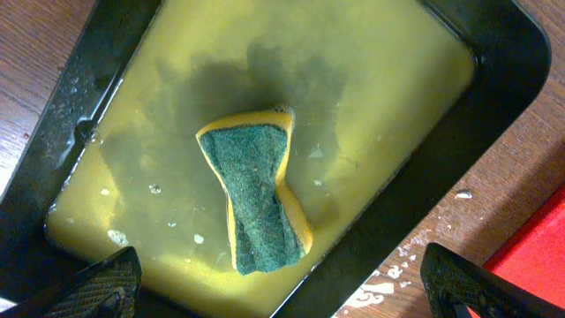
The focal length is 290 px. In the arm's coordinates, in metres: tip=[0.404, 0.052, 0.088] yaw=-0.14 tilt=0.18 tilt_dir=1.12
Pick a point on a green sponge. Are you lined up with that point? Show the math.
Green sponge: pixel (244, 140)
Spot straight below the gripper: (274, 186)
Error right in the image ≈ -0.016 m
Error up in the image ≈ 0.027 m
Image right, in the arm's axes = (cos(yaw), sin(yaw)) = (cos(-0.14), sin(-0.14)) = (0.990, -0.140)
Image up, in the arm's axes = (-sin(yaw), cos(yaw)) = (0.140, 0.990)
Move = error right · image right + error up · image up = -0.016 · (0.990, -0.140) + 0.027 · (0.140, 0.990) = (-0.012, 0.029) m
Goal = tip + move = (0.404, 0.052) + (-0.012, 0.029) = (0.392, 0.081) m
Distance to move = √((-0.012)² + 0.029²) = 0.031 m
Lined up (within 0.02 m)? 0.031 ≥ 0.02, so no
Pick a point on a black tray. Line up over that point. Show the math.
Black tray: pixel (505, 38)
Spot straight below the gripper: (274, 186)
Error right in the image ≈ 0.116 m
Error up in the image ≈ 0.079 m
Image right, in the arm's axes = (cos(yaw), sin(yaw)) = (cos(-0.14), sin(-0.14)) = (0.990, -0.140)
Image up, in the arm's axes = (-sin(yaw), cos(yaw)) = (0.140, 0.990)
Move = error right · image right + error up · image up = 0.116 · (0.990, -0.140) + 0.079 · (0.140, 0.990) = (0.126, 0.062) m
Goal = tip + move = (0.404, 0.052) + (0.126, 0.062) = (0.530, 0.114) m
Distance to move = √(0.126² + 0.062²) = 0.140 m
Lined up before the move (within 0.02 m)? 0.140 ≥ 0.02, so no
